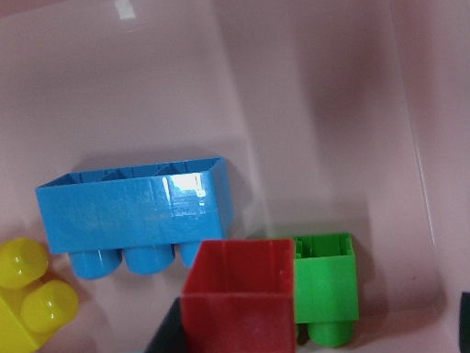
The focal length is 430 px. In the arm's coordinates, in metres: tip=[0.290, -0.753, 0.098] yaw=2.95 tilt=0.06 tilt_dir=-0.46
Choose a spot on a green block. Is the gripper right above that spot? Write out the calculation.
Green block: at (325, 269)
Where the gripper would land: (325, 232)
Error right in the image ~ 0.000 m
Error up in the image ~ -0.011 m
Image right, in the arm's axes = (cos(yaw), sin(yaw)) = (cos(2.95), sin(2.95)) = (-0.982, 0.190)
Image up, in the arm's axes = (-sin(yaw), cos(yaw)) = (-0.190, -0.982)
Move = error right * image right + error up * image up = 0.000 * (-0.982, 0.190) + (-0.011) * (-0.190, -0.982) = (0.002, 0.011) m
Target = tip + move = (0.290, -0.753) + (0.002, 0.011) = (0.292, -0.742) m
Length of the move = sqrt(0.002**2 + 0.011**2) = 0.011 m
Lined up (within 0.02 m)? 0.011 < 0.02, so yes
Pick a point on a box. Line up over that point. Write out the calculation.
Box: at (313, 57)
Where the gripper would land: (325, 232)
Error right in the image ~ -0.005 m
Error up in the image ~ 0.101 m
Image right, in the arm's axes = (cos(yaw), sin(yaw)) = (cos(2.95), sin(2.95)) = (-0.982, 0.190)
Image up, in the arm's axes = (-sin(yaw), cos(yaw)) = (-0.190, -0.982)
Move = error right * image right + error up * image up = -0.005 * (-0.982, 0.190) + 0.101 * (-0.190, -0.982) = (-0.014, -0.100) m
Target = tip + move = (0.290, -0.753) + (-0.014, -0.100) = (0.276, -0.853) m
Length of the move = sqrt((-0.014)**2 + (-0.100)**2) = 0.101 m
Lined up before the move (within 0.02 m)? 0.101 >= 0.02, so no
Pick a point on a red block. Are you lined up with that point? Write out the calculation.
Red block: at (262, 334)
Where the gripper would land: (325, 232)
Error right in the image ~ -0.019 m
Error up in the image ~ 0.005 m, ignoring height (the point only appears below the landing spot because of the viewpoint)
Image right, in the arm's axes = (cos(yaw), sin(yaw)) = (cos(2.95), sin(2.95)) = (-0.982, 0.190)
Image up, in the arm's axes = (-sin(yaw), cos(yaw)) = (-0.190, -0.982)
Move = error right * image right + error up * image up = -0.019 * (-0.982, 0.190) + 0.005 * (-0.190, -0.982) = (0.018, -0.009) m
Target = tip + move = (0.290, -0.753) + (0.018, -0.009) = (0.308, -0.762) m
Length of the move = sqrt(0.018**2 + (-0.009)**2) = 0.02012 m
Lined up (within 0.02 m)? 0.02012 >= 0.02, so no
